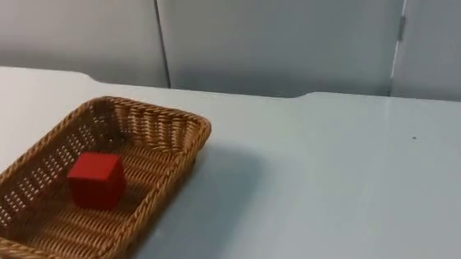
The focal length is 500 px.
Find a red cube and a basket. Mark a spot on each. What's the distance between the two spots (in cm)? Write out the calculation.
Red cube: pixel (95, 177), depth ≈ 61.0 cm
Basket: pixel (62, 242), depth ≈ 59.6 cm
Offset across the image ≈ 8.4 cm
Depth offset = 61.0 − 59.6 = 1.4 cm
Total distance = √(offset across the image² + depth offset²) = √(8.4² + 1.4²) = 8.5 cm
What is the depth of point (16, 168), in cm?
62.0
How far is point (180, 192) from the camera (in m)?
0.673
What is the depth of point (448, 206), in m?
0.651
